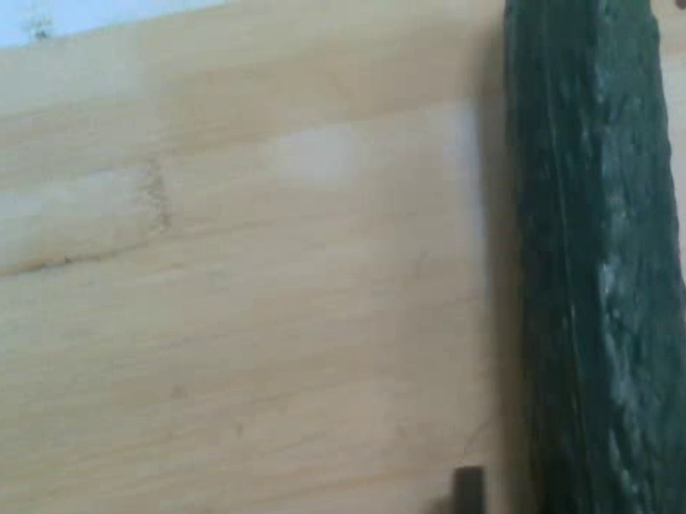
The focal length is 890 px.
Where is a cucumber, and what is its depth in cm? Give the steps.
Position in the image: (616, 461)
Edge pixels: (523, 326), (684, 311)
Apparent size = √((684 − 523)² + (326 − 311)²) = 162 px
Actual size ≈ 3.6 cm
Depth = focal length × actual size / apparent size = 890 × 3.6 / 162 = 19.8 cm
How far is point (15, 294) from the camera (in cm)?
22.9
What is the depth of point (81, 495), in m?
0.216
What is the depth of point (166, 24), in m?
0.251
